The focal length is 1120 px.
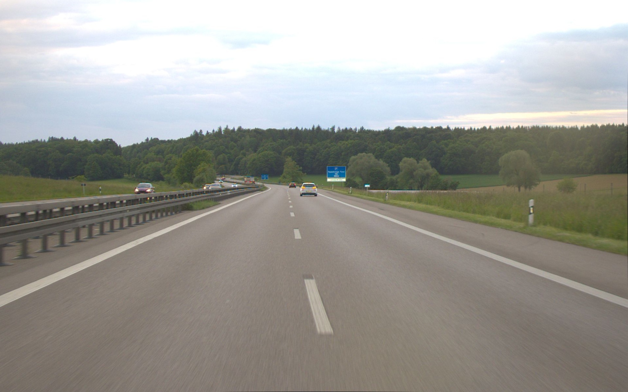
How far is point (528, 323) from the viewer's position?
1192 cm

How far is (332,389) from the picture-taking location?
8.12m

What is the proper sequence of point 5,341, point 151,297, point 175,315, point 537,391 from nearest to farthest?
point 537,391
point 5,341
point 175,315
point 151,297

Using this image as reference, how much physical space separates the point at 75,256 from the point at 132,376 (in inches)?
535

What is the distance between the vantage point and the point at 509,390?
812cm

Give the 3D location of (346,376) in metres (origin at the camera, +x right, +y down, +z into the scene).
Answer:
(0.27, 1.43, 8.74)

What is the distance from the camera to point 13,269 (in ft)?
62.3

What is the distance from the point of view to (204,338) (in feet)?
34.8

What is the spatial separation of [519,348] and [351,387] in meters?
2.54

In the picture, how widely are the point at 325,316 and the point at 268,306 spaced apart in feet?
3.48

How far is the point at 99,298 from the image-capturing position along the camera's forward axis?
13.9 m

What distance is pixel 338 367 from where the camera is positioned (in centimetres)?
896

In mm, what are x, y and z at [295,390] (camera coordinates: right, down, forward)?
(-117, 1411, 8002)

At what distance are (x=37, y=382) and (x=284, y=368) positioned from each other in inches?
75.9

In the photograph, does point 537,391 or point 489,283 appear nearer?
point 537,391

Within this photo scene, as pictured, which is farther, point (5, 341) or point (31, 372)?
point (5, 341)

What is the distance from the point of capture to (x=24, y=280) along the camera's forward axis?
54.0 ft

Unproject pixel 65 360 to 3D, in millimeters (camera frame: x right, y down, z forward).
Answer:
(-2018, 1377, 9185)

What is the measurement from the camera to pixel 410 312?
42.2 ft

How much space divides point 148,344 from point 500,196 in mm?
49253

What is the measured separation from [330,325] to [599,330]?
9.15 feet

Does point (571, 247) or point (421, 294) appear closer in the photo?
point (421, 294)

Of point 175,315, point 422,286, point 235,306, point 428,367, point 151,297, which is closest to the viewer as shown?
point 428,367
